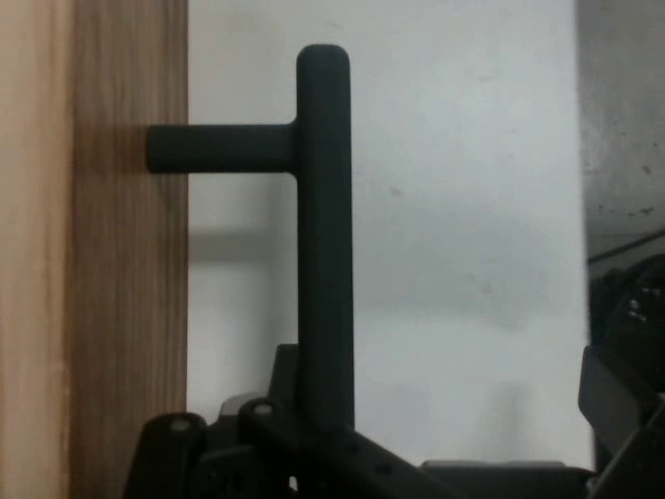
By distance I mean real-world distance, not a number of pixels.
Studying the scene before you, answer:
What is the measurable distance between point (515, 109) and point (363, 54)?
0.066m

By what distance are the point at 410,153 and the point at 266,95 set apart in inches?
2.48

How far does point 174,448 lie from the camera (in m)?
0.112

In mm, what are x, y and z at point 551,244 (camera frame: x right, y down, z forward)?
(87, -2, 252)

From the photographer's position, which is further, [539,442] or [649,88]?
[649,88]

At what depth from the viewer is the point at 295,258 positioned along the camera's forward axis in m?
0.251

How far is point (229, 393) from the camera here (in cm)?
24.5

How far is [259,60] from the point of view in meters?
0.256

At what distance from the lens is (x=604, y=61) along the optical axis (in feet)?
2.849

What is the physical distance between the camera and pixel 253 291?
0.249 metres

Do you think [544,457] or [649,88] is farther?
[649,88]

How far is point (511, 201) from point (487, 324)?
51 millimetres

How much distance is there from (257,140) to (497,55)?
0.146 metres

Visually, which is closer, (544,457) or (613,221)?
(544,457)

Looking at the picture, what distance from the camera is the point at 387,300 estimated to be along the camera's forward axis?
0.817ft

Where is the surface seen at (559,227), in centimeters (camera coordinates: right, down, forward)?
(9.0, -0.9, 25.2)

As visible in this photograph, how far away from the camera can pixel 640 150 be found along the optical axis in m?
0.859

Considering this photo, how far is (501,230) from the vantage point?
0.827 feet

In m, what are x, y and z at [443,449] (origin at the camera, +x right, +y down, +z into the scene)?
(0.043, 0.078, 0.245)

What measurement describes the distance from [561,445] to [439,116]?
138mm

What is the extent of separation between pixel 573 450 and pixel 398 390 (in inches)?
2.79
